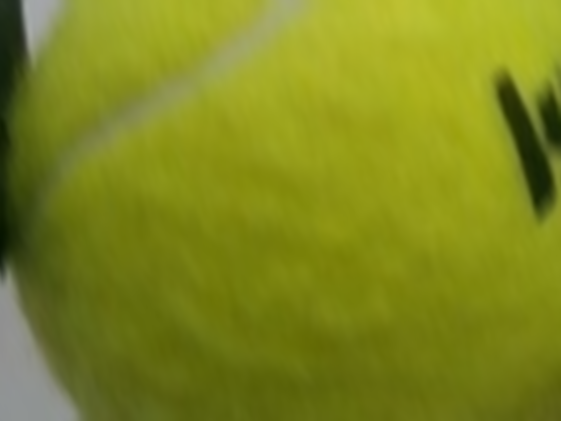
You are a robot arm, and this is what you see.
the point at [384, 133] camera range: 3.1 inches
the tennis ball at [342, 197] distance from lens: 3.1 inches
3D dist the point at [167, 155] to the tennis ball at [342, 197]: 0.6 inches
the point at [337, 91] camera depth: 3.1 inches
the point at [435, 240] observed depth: 3.1 inches
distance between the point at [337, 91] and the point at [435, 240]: 0.6 inches
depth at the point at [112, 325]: 3.4 inches
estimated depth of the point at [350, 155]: 3.0 inches
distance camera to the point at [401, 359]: 3.2 inches
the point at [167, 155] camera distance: 3.2 inches
